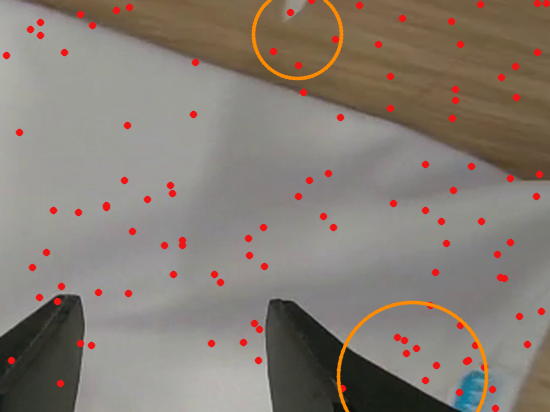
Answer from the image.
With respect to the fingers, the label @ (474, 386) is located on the right.
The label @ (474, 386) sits 24.6 cm from the camera.
